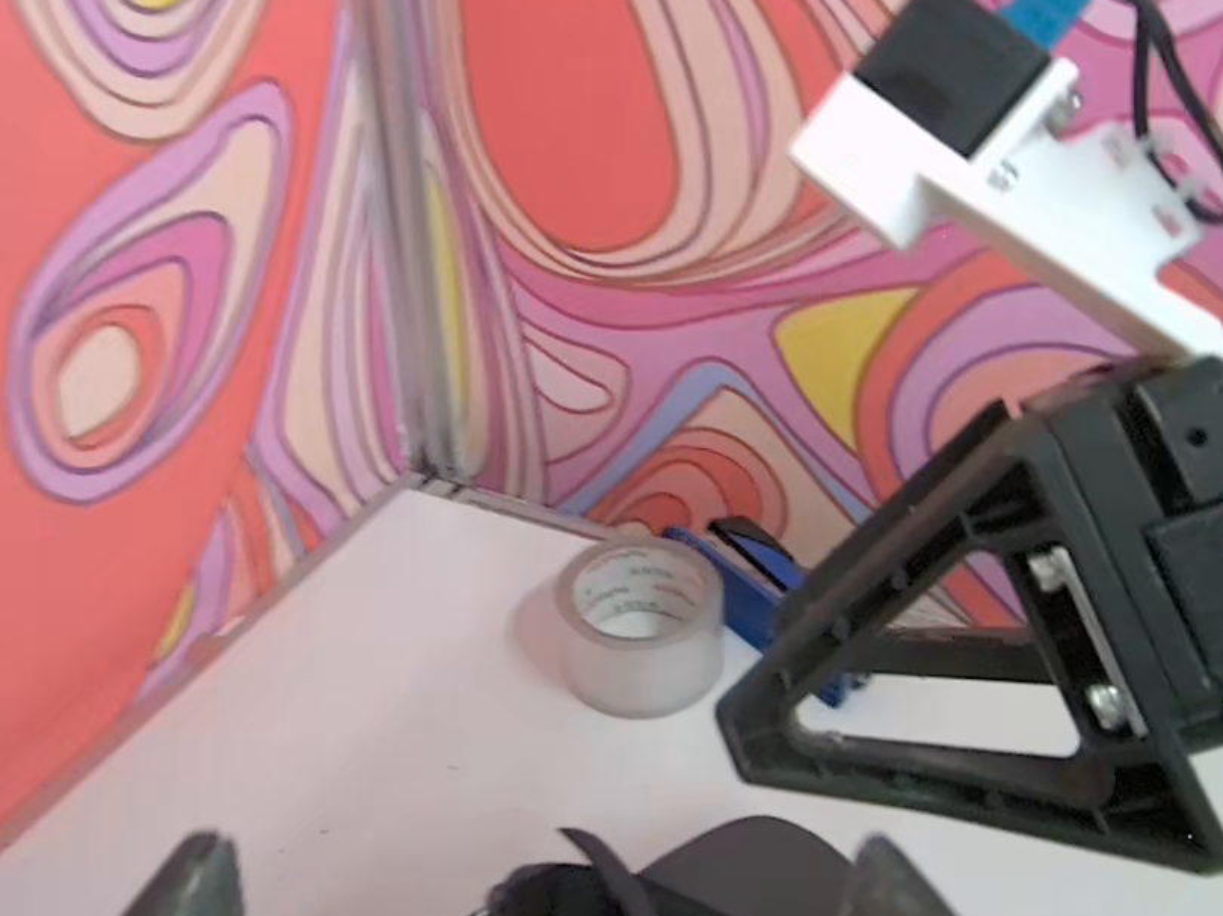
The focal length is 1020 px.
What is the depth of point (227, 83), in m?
0.653
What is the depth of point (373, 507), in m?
0.809
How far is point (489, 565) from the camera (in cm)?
70.3
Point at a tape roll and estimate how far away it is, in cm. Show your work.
Pixel: (634, 595)
Edges: (637, 539), (637, 717)
Span in pixels = 717 - 539 = 178 px
Actual span ≈ 10.3 cm
Distance from the camera = focal length * actual span / span in pixels = 1020 * 10.3 / 178 = 59.0 cm
